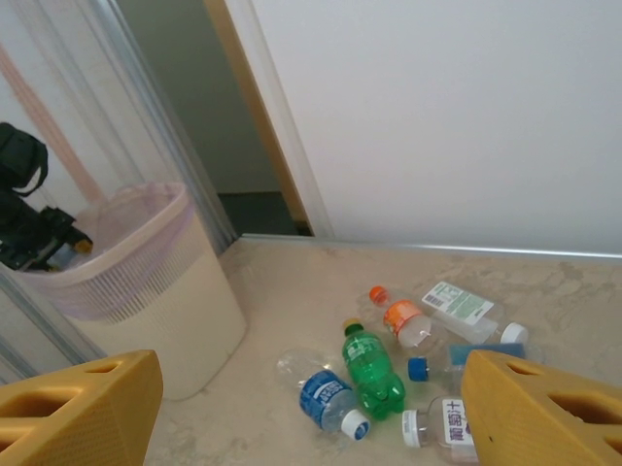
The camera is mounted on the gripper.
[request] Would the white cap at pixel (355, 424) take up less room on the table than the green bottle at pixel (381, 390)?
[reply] Yes
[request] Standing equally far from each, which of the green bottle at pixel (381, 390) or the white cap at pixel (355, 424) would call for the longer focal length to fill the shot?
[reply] The white cap
